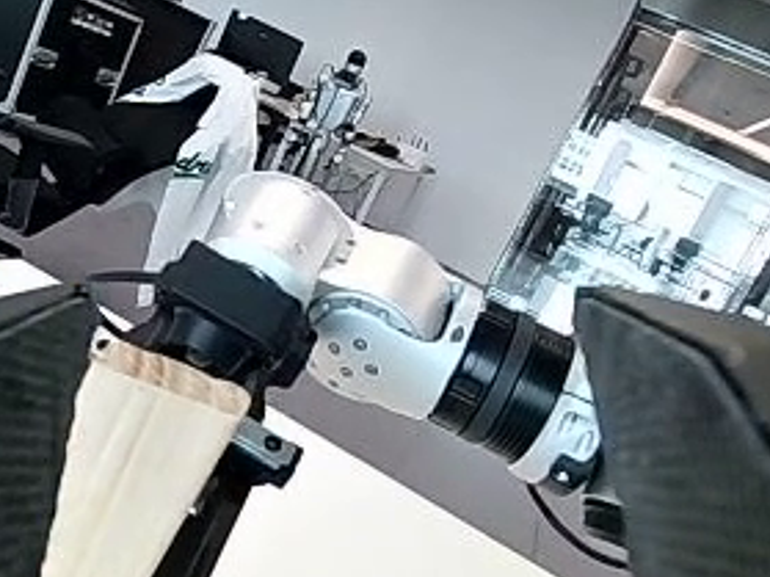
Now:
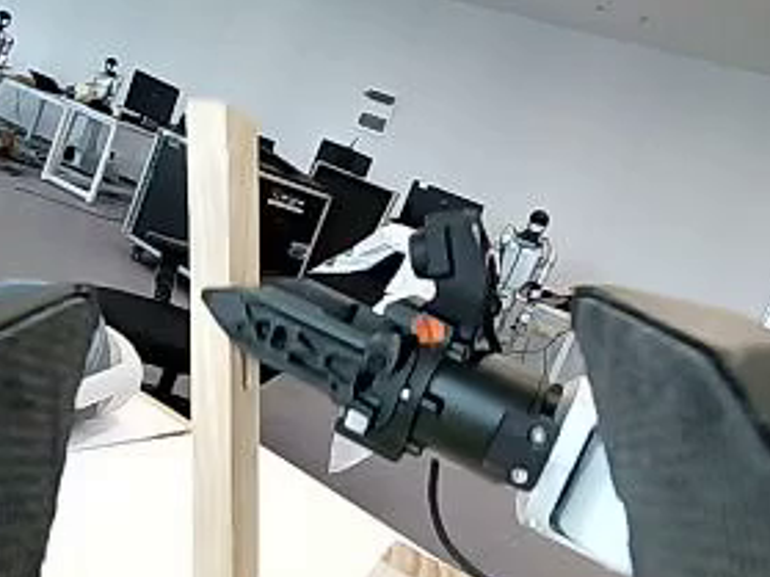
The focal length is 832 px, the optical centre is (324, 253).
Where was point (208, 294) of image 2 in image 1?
moved
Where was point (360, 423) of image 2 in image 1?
moved
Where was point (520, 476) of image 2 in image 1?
moved
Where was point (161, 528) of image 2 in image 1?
out of view
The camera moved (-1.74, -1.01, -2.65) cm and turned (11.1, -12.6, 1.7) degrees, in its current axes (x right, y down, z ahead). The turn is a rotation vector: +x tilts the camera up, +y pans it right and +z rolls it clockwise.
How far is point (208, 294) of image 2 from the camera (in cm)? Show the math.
In image 1: it moved, so can't triangulate
Depth ≈ 34.6 cm
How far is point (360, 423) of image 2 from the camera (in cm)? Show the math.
In image 1: it moved, so can't triangulate
Depth ≈ 31.5 cm
